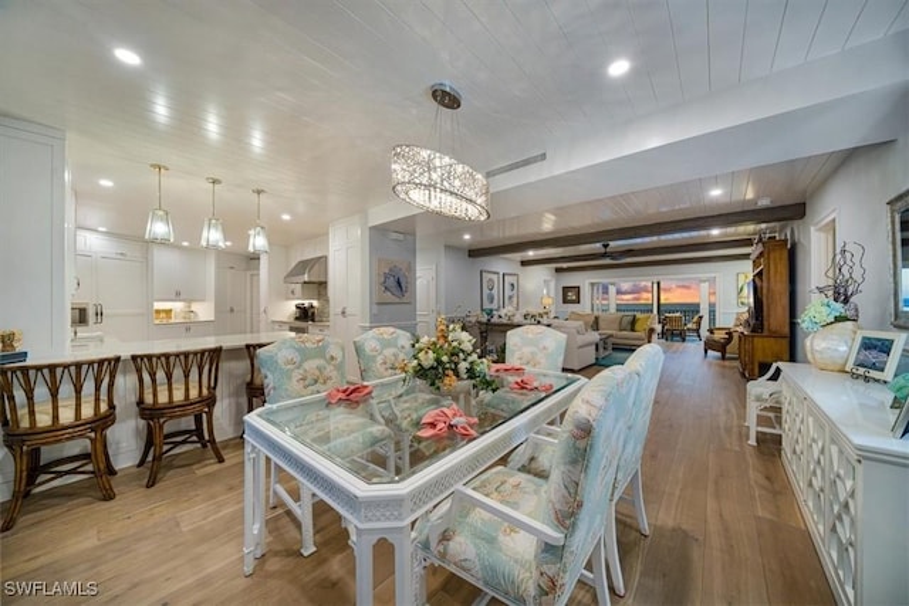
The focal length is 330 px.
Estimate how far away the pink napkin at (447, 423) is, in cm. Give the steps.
Endpoints: (419, 422), (478, 421)
Physical span ≈ 24.5 cm
Span in pixels = √((478 − 419)² + (422 − 421)²) = 59 px
Distance = focal length × physical span / span in pixels = 330 × 24.5 / 59 = 137.0 cm
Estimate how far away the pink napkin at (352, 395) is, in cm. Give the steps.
Endpoints: (326, 396), (372, 391)
Physical span ≈ 26.8 cm
Span in pixels = √((372 − 326)² + (396 − 391)²) = 46 px
Distance = focal length × physical span / span in pixels = 330 × 26.8 / 46 = 192.3 cm
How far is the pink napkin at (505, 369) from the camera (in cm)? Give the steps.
Endpoints: (489, 368), (525, 369)
Physical span ≈ 25.7 cm
Span in pixels = √((525 − 489)² + (369 − 368)²) = 36 px
Distance = focal length × physical span / span in pixels = 330 × 25.7 / 36 = 235.6 cm
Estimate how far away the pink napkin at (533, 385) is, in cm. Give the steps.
Endpoints: (509, 384), (553, 387)
Physical span ≈ 27.2 cm
Span in pixels = √((553 − 509)² + (387 − 384)²) = 44 px
Distance = focal length × physical span / span in pixels = 330 × 27.2 / 44 = 204.0 cm
